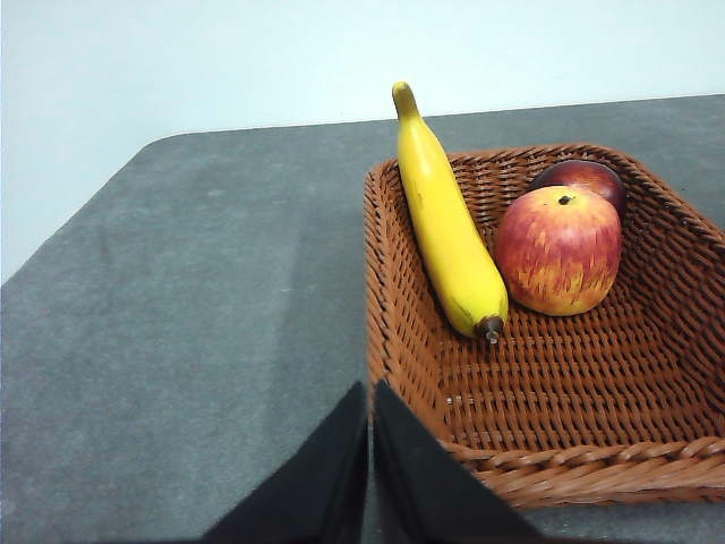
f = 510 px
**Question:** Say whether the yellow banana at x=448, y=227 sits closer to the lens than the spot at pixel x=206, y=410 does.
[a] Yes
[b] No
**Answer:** [b]

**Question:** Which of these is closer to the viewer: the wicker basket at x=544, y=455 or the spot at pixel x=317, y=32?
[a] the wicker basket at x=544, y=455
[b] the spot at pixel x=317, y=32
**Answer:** [a]

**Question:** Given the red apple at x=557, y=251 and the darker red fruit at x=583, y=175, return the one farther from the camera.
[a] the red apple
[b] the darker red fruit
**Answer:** [b]

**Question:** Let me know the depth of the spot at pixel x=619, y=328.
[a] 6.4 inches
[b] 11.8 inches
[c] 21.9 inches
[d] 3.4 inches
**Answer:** [b]

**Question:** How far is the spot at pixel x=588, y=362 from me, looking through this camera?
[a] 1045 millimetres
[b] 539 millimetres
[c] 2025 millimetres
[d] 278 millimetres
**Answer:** [d]

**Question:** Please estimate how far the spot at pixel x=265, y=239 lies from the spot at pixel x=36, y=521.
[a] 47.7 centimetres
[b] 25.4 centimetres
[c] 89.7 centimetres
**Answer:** [b]

